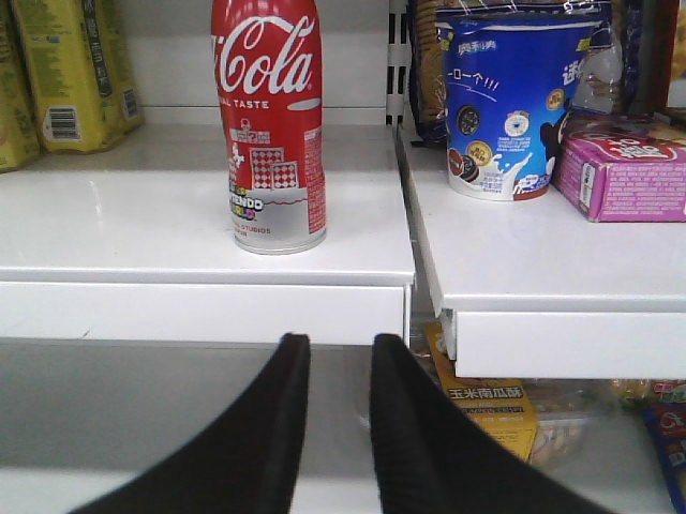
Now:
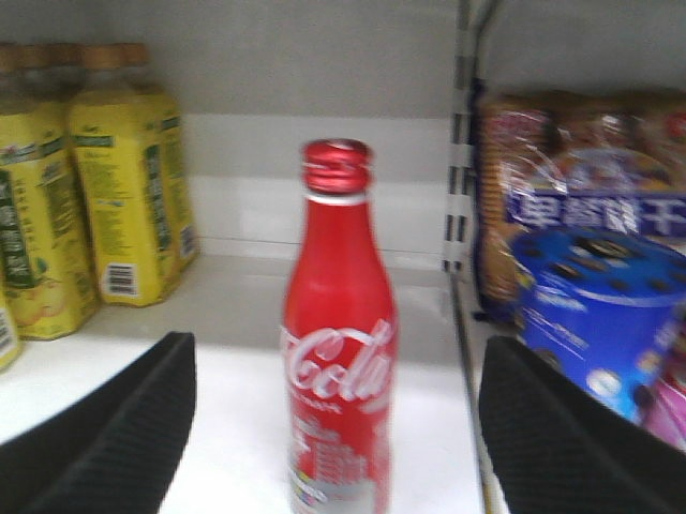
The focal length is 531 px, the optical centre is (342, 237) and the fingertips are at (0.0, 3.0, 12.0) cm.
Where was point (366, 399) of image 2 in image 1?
[292, 95]
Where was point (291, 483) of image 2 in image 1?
[232, 212]
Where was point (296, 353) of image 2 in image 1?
[223, 54]
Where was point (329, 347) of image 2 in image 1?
[252, 32]
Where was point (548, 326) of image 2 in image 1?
[466, 78]
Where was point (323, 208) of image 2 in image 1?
out of view
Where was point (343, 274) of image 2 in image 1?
out of view
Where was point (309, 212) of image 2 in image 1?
out of view
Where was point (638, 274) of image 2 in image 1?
[544, 14]
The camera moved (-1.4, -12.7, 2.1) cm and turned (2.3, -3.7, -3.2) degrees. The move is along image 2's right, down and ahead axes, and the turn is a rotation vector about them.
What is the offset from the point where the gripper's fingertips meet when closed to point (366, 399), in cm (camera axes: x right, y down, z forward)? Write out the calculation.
In image 1: (292, 95)
Lens distortion: small
With the camera's turn undone = (292, 95) rotated by (-2.3, 3.7, 3.2) degrees = (334, 116)
Shift in y = 116 - 399 = -283 px
Pixels from centre = 116 - 237 = -121 px
Depth = (focal length · move down - pixels from centre · move ahead) / shift = (531 · (-12.7) - (-121) · 2.1) / (-283) = (-6743.7 - (-254.1)) / (-283) = -6489.6 / (-283) = 22.9 cm
Right of the camera = (x - centre x) · depth / focal length = (366 - 342) · 22.9 / 531 = 1.0 cm
Down from the camera = (y - centre y) · depth / focal length = (399 - 237) · 22.9 / 531 = 7.0 cm
From the fingertips = (right, down, depth) - fingertips = (1.0, 7.0, 22.9) - (0.0, 3.0, 12.0) = (1.0, 4.0, 10.9) cm
Is that point where the fingertips would close? no
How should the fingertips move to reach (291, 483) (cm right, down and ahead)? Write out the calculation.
In image 1: (232, 212)
Lens distortion: small
With the camera's turn undone = (232, 212) rotated by (-2.3, 3.7, 3.2) degrees = (268, 228)
Shift in y = 228 - 483 = -255 px
Pixels from centre = 228 - 237 = -9 px
Depth = (focal length · move down - pixels from centre · move ahead) / shift = (531 · (-12.7) - (-9) · 2.1) / (-255) = (-6743.7 - (-18.9)) / (-255) = -6724.8 / (-255) = 26.4 cm
Right of the camera = (x - centre x) · depth / focal length = (291 - 342) · 26.4 / 531 = -2.5 cm
Down from the camera = (y - centre y) · depth / focal length = (483 - 237) · 26.4 / 531 = 12.2 cm
From the fingertips = (right, down, depth) - fingertips = (-2.5, 12.2, 26.4) - (0.0, 3.0, 12.0) = (-2.5, 9.2, 14.4) cm
Is that point where the fingertips would close? no
